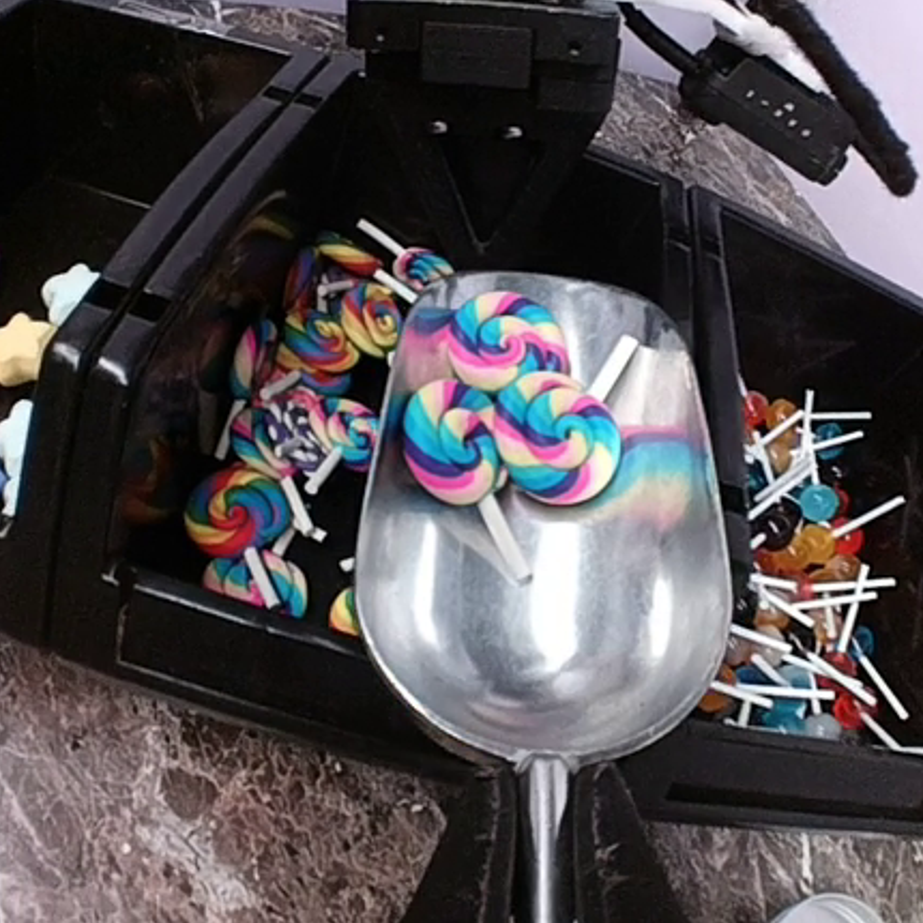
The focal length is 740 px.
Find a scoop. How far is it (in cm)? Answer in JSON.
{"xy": [557, 672], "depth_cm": 11.1}
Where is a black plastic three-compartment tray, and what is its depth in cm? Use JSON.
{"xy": [767, 308], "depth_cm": 25.2}
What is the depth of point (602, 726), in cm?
10.0
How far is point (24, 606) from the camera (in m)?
0.12
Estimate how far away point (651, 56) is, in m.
0.69
